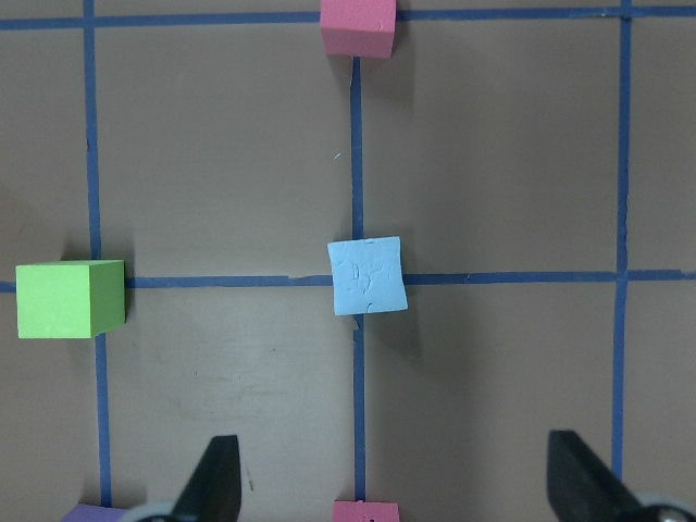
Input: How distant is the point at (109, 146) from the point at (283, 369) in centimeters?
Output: Approximately 25.9 cm
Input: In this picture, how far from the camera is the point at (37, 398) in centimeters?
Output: Approximately 47.4 cm
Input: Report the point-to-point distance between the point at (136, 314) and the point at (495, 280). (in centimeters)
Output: Approximately 33.3 cm
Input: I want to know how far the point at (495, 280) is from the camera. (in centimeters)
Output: Approximately 46.2 cm
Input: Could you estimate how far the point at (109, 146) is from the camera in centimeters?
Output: Approximately 46.1 cm
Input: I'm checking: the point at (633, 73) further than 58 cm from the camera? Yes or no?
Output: No
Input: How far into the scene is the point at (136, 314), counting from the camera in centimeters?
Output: Approximately 46.9 cm
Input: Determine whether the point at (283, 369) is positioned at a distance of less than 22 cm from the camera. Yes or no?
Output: No
